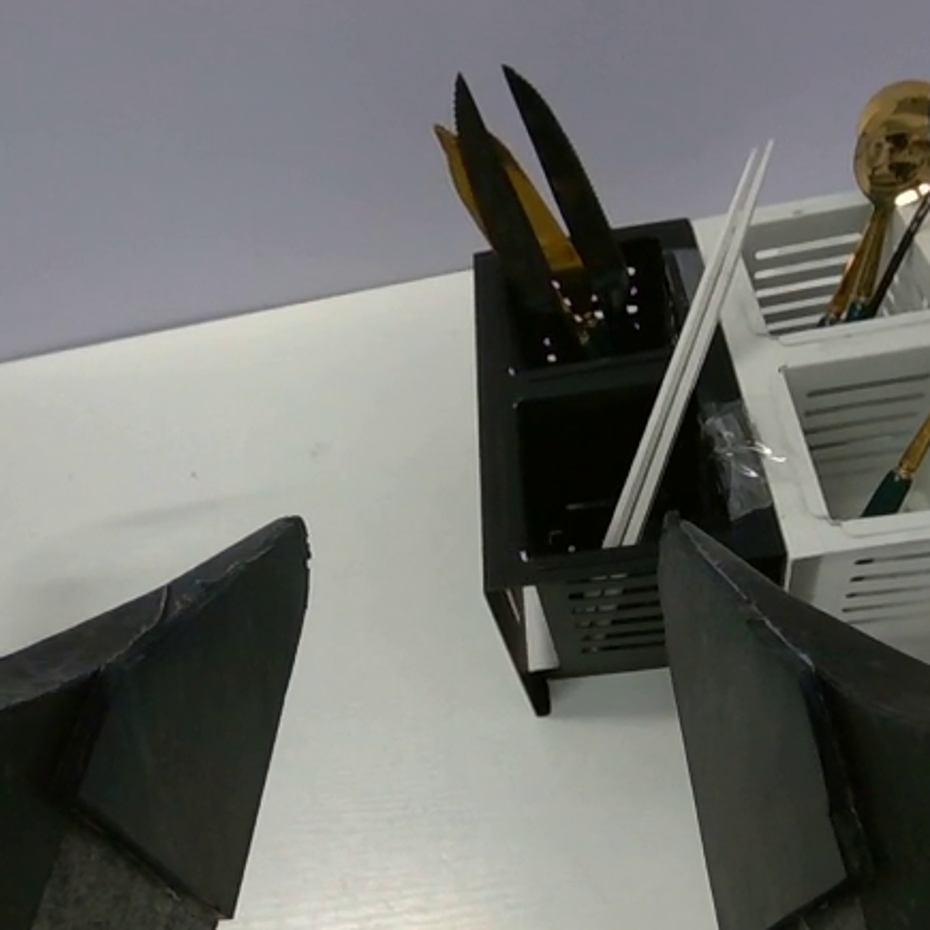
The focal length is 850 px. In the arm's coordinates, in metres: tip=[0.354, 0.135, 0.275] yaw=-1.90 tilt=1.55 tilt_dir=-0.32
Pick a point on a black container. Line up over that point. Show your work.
Black container: pixel (561, 428)
Where the gripper would land: (626, 871)
Offset right in the picture ≈ -0.006 m
Offset up in the picture ≈ 0.156 m
Picture right, in the arm's axes = (cos(yaw), sin(yaw)) = (cos(-1.90), sin(-1.90)) = (-0.323, -0.946)
Picture up, in the arm's axes = (-sin(yaw), cos(yaw)) = (0.946, -0.323)
Move = offset right * picture right + offset up * picture up = -0.006 * (-0.323, -0.946) + 0.156 * (0.946, -0.323) = (0.150, -0.045) m
Target = tip + move = (0.354, 0.135) + (0.150, -0.045) = (0.504, 0.090) m
Distance to move = sqrt(0.150^2 + (-0.045)^2) = 0.157 m
Lined up already (within 0.02 m)? 0.157 >= 0.02, so no
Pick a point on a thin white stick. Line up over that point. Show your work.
Thin white stick: pixel (698, 332)
Where the gripper would land: (626, 871)
Offset right in the picture ≈ 0.055 m
Offset up in the picture ≈ 0.164 m
Picture right, in the arm's axes = (cos(yaw), sin(yaw)) = (cos(-1.90), sin(-1.90)) = (-0.323, -0.946)
Picture up, in the arm's axes = (-sin(yaw), cos(yaw)) = (0.946, -0.323)
Move = offset right * picture right + offset up * picture up = 0.055 * (-0.323, -0.946) + 0.164 * (0.946, -0.323) = (0.137, -0.105) m
Target = tip + move = (0.354, 0.135) + (0.137, -0.105) = (0.491, 0.030) m
Distance to move = sqrt(0.137^2 + (-0.105)^2) = 0.173 m
Lined up already (within 0.02 m)? 0.173 >= 0.02, so no
